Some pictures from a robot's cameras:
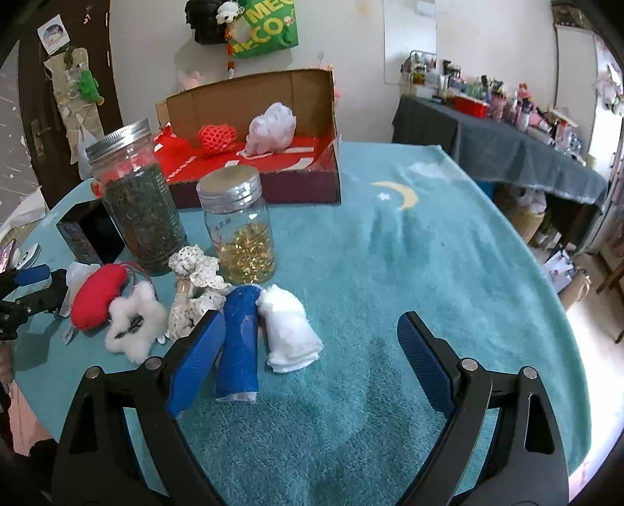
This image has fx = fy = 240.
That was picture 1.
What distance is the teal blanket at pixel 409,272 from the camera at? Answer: Looking through the camera, the teal blanket at pixel 409,272 is about 6.8 inches away.
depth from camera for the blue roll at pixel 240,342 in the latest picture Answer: In camera coordinates, the blue roll at pixel 240,342 in the latest picture has a depth of 4.7 inches.
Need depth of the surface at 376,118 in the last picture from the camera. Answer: The surface at 376,118 in the last picture has a depth from the camera of 45.5 inches.
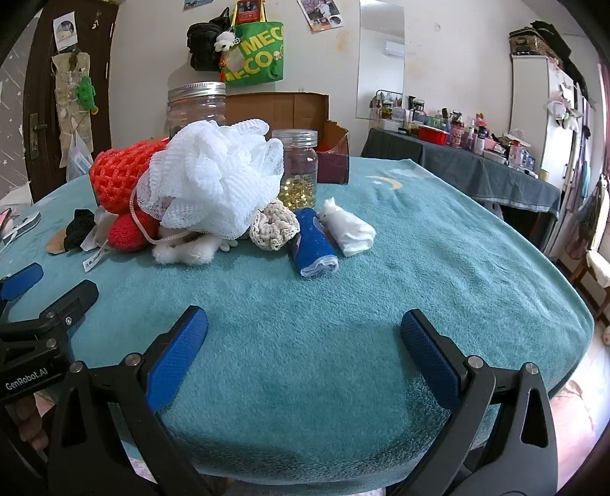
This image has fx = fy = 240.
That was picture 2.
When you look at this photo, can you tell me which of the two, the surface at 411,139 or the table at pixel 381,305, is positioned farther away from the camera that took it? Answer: Out of the surface at 411,139 and the table at pixel 381,305, the one further from the camera is the surface at 411,139.
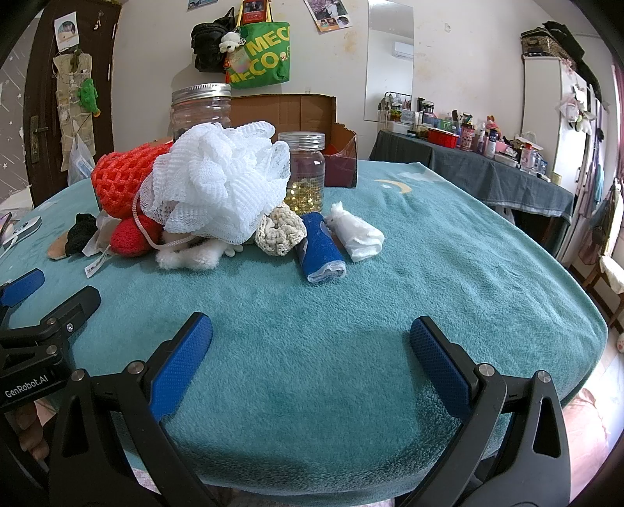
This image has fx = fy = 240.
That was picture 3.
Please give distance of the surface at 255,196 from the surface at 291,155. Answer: The estimated distance from the surface at 291,155 to the surface at 255,196 is 2.9 inches.
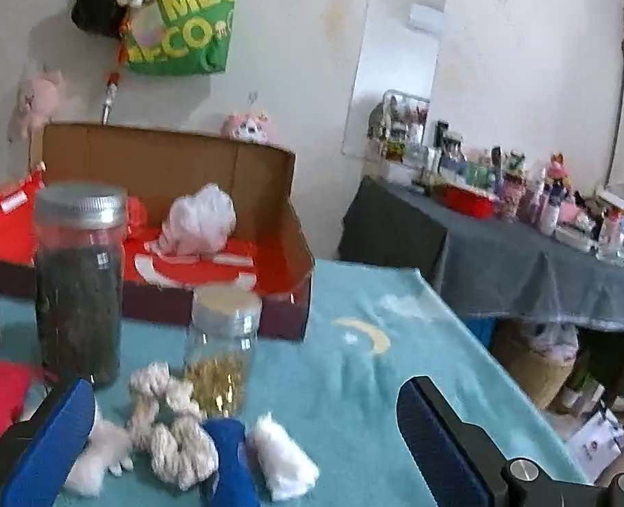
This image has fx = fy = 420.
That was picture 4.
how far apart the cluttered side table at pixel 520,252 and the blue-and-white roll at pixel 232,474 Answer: The actual distance between the cluttered side table at pixel 520,252 and the blue-and-white roll at pixel 232,474 is close to 35.6 inches.
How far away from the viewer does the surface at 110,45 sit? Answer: As far as I can tell, the surface at 110,45 is 47.5 inches from the camera.
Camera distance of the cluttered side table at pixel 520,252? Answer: Measured from the camera, the cluttered side table at pixel 520,252 is 35.9 inches away.
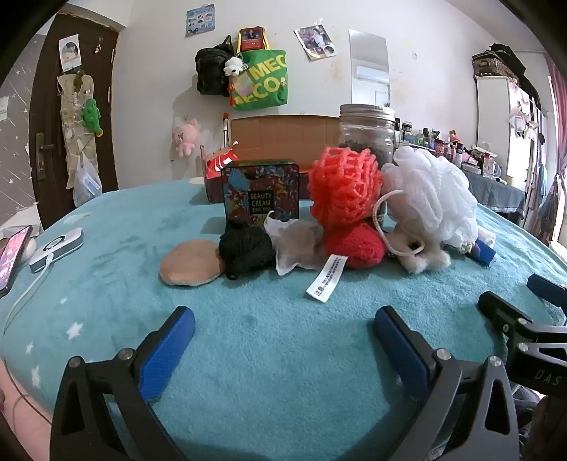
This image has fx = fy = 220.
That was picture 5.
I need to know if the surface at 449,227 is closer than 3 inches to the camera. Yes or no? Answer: no
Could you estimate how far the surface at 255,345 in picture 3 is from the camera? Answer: The surface at 255,345 in picture 3 is at a depth of 4.0 inches.
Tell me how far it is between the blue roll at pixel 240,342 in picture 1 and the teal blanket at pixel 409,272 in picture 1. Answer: The teal blanket at pixel 409,272 in picture 1 lies at a distance from the blue roll at pixel 240,342 in picture 1 of about 5.1 inches.
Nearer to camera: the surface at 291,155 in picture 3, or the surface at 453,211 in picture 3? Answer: Of the surface at 453,211 in picture 3 and the surface at 291,155 in picture 3, the one nearer the lens is the surface at 291,155 in picture 3.
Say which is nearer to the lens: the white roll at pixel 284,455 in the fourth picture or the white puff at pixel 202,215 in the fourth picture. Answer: In the depth comparison of the white roll at pixel 284,455 in the fourth picture and the white puff at pixel 202,215 in the fourth picture, the closer one is the white roll.
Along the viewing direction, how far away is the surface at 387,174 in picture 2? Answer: Relative to the camera, the surface at 387,174 in picture 2 sits at a depth of 15.2 inches.
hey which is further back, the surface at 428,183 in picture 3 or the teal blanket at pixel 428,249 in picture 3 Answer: Measured from the camera, the farther of the surface at 428,183 in picture 3 and the teal blanket at pixel 428,249 in picture 3 is the surface at 428,183 in picture 3.
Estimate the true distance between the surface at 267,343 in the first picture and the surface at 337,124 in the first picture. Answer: A straight line from the surface at 267,343 in the first picture to the surface at 337,124 in the first picture would be 51.8 inches long.
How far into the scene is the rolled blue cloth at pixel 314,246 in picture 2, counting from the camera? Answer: Seen from the camera, the rolled blue cloth at pixel 314,246 in picture 2 lies at a depth of 5.7 inches.
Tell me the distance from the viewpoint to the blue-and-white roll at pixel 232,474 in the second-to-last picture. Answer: The range from the camera to the blue-and-white roll at pixel 232,474 in the second-to-last picture is 7.4 inches.
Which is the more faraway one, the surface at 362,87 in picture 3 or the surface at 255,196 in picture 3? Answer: Between the surface at 362,87 in picture 3 and the surface at 255,196 in picture 3, the object deeper in the scene is the surface at 362,87 in picture 3.
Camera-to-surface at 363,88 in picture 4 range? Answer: Seen from the camera, the surface at 363,88 in picture 4 lies at a depth of 55.1 inches.
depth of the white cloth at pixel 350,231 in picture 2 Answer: Measured from the camera, the white cloth at pixel 350,231 in picture 2 is 6.2 inches away.
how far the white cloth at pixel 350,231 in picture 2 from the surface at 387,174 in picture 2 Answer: The segment joining the white cloth at pixel 350,231 in picture 2 and the surface at 387,174 in picture 2 has a length of 11.0 inches.
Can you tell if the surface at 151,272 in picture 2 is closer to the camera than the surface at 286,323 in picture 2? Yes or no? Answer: no
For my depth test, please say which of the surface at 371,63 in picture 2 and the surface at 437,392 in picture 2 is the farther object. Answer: Comparing how far the surface at 371,63 in picture 2 and the surface at 437,392 in picture 2 are from the camera, the farther is the surface at 371,63 in picture 2.
